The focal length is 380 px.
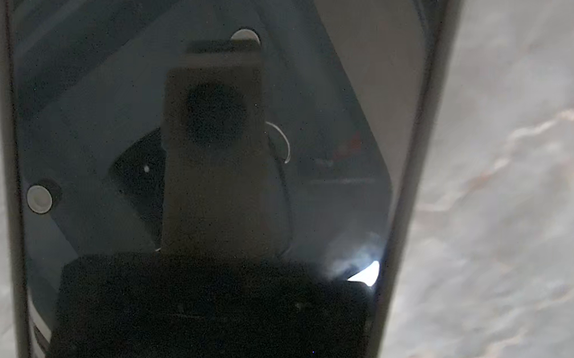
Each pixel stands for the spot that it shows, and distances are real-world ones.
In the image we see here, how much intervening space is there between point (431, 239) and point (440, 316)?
0.017 meters

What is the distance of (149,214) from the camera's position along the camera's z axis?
0.076 m

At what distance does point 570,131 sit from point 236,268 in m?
0.068

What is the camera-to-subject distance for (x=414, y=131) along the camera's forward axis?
86mm

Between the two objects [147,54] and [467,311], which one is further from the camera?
[467,311]

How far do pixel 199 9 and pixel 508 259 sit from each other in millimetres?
79

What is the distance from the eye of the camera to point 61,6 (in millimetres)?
70

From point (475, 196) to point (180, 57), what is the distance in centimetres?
6.4

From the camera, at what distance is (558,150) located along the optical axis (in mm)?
92

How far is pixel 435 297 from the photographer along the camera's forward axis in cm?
9.2

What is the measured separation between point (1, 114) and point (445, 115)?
8.8 centimetres

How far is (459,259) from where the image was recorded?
0.092 m

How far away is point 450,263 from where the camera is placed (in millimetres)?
92

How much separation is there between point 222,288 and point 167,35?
0.161 feet

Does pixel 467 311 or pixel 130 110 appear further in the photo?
pixel 467 311

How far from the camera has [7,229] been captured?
7.1 centimetres

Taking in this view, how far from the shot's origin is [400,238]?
8.8cm

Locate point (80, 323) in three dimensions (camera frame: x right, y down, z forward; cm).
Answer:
(-4.6, 3.0, 7.5)

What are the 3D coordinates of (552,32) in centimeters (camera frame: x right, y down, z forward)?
(4.5, -2.3, 8.9)

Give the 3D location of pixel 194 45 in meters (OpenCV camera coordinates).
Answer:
(-0.018, -0.024, 0.075)
